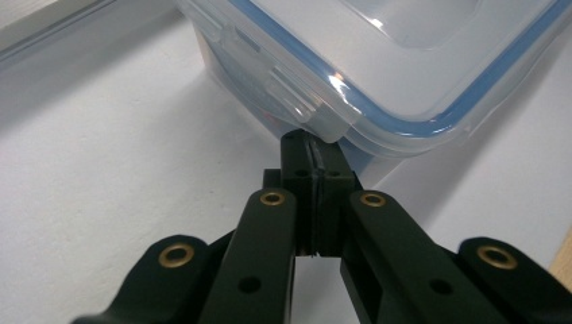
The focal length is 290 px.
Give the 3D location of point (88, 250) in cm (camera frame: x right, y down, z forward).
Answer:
(-8.2, 3.6, 12.0)

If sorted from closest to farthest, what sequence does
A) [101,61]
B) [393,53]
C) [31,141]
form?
[393,53] → [31,141] → [101,61]

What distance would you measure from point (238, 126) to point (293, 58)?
7.3cm

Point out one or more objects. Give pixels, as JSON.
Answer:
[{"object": "clear food container", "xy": [378, 61]}]

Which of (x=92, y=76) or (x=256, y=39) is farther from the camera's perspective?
(x=92, y=76)

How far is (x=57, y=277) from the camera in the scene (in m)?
0.115

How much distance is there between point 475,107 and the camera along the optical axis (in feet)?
0.260

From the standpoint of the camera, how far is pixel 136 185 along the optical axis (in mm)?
133

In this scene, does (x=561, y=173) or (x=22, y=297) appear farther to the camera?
(x=561, y=173)

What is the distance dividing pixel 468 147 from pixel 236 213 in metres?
0.125

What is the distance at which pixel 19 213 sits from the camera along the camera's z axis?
124 mm

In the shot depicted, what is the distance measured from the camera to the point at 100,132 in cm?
14.2

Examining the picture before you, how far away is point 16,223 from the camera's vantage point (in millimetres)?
122

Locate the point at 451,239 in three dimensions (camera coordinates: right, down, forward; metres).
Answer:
(0.075, 0.035, 0.133)

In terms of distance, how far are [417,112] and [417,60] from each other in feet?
0.058

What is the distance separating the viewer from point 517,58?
86 mm

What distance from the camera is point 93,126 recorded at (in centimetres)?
14.4

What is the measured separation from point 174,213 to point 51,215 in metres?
0.052
